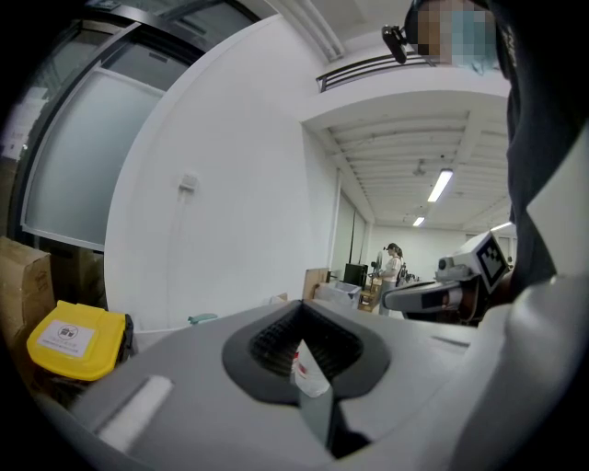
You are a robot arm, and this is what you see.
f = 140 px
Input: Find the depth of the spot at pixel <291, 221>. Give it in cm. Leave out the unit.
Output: 132.6
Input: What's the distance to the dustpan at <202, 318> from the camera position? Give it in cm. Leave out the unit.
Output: 39.4
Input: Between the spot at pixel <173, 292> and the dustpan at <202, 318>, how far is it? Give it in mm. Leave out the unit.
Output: 388
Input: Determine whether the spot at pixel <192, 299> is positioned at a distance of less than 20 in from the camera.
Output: no
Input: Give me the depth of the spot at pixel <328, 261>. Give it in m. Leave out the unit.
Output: 2.029
